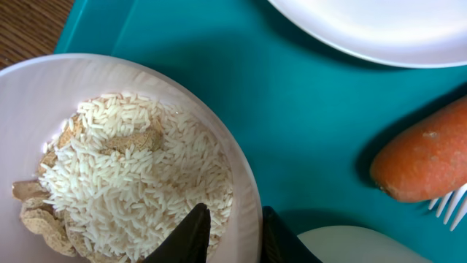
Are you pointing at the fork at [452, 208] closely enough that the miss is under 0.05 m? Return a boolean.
False
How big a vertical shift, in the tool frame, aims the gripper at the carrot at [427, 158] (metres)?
Moving 0.019 m up aligns it.
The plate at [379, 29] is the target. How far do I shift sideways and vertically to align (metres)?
0.068 m to the right and 0.067 m up.
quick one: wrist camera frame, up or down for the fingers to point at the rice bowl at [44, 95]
Up.
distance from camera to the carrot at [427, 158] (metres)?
Looks like 0.098 m.
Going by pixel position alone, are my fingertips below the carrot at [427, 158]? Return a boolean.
True.
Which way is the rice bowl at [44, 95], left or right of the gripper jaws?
I'm going with left.
